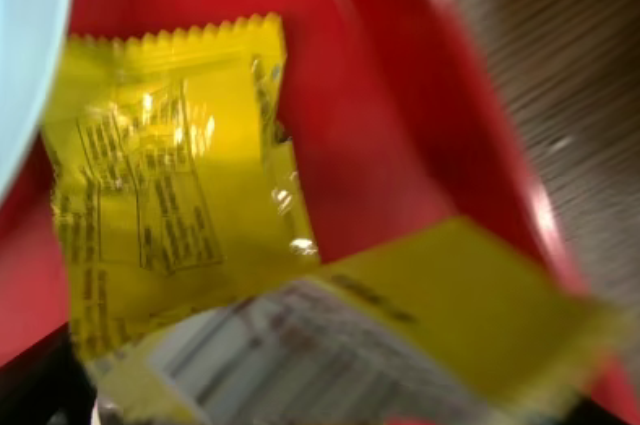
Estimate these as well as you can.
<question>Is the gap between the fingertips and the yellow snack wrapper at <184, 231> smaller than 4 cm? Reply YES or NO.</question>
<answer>YES</answer>
